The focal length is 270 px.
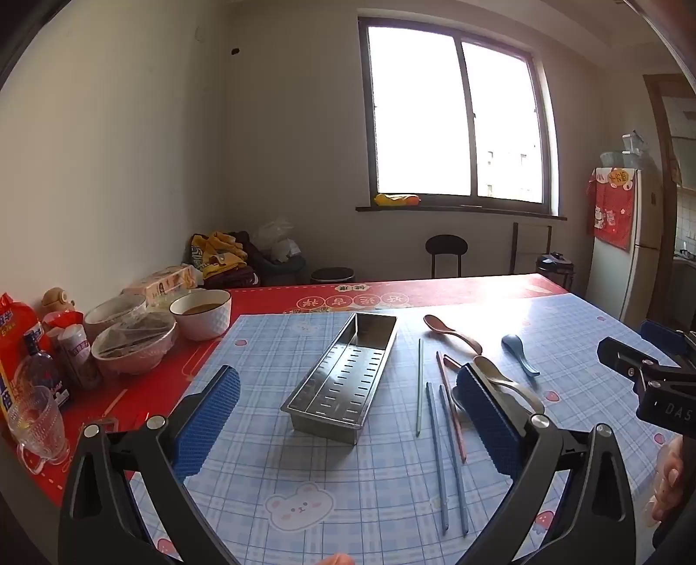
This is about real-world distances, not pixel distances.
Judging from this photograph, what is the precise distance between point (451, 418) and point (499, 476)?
107 mm

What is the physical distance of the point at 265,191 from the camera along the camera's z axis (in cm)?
139.4

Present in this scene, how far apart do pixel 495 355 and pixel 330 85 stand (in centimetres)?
155.4

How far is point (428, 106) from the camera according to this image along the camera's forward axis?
1.36 metres

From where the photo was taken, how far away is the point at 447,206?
4.758 feet

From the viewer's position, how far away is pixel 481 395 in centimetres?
8.1

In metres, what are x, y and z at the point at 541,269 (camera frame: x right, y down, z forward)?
(1.149, -0.118, 1.266)

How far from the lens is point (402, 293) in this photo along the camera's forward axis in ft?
2.39

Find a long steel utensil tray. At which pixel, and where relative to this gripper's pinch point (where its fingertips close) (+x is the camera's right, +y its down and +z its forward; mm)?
(342, 378), offset (-4, 102, 264)

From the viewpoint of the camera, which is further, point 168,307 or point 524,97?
point 524,97

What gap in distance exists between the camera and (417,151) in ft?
4.81

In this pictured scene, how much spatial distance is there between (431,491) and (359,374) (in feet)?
0.73

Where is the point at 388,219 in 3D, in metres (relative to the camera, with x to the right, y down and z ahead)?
(0.238, -0.391, 1.462)

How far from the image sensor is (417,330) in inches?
20.65

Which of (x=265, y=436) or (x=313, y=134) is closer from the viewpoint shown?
(x=265, y=436)

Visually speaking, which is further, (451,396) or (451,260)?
(451,260)

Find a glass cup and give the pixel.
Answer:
[36, 429]

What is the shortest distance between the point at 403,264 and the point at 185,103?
1.46m

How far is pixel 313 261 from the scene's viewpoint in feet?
4.99
